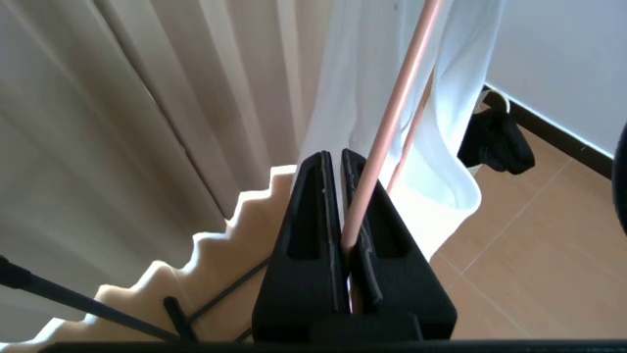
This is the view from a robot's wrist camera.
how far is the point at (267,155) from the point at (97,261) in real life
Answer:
657 mm
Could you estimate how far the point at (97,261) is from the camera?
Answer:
1008 mm
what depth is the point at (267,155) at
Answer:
1194 mm
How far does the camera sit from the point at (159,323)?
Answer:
1114 mm
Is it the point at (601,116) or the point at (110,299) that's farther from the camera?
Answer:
the point at (601,116)
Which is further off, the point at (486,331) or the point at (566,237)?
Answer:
the point at (566,237)
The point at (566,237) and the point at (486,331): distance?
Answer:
577 mm
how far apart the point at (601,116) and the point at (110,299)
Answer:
2268 mm
